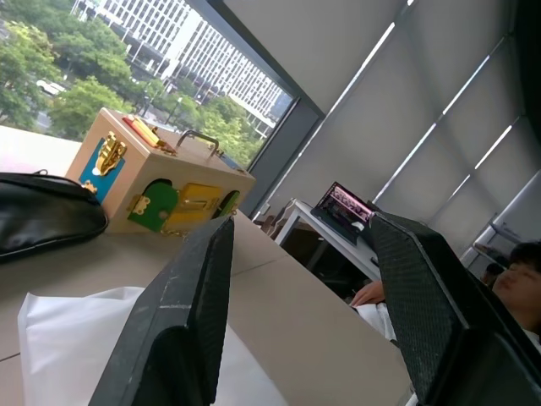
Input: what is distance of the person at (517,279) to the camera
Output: From where the picture was taken, the person at (517,279) is about 100.6 centimeters away.
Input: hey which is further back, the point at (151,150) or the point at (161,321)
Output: Out of the point at (151,150) and the point at (161,321), the one further from the camera is the point at (151,150).
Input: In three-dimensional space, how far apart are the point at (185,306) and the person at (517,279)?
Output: The Euclidean distance from the point at (185,306) to the person at (517,279) measures 123.2 centimeters.
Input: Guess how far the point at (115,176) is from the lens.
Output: Looking through the camera, the point at (115,176) is about 47.3 centimeters away.
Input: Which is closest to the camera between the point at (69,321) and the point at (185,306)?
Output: When the point at (69,321) and the point at (185,306) are compared by distance to the camera, the closer is the point at (185,306).
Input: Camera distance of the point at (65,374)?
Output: The photo places the point at (65,374) at a depth of 23.7 centimeters.
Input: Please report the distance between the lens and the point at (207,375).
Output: From the lens, the point at (207,375) is about 6.7 centimeters away.
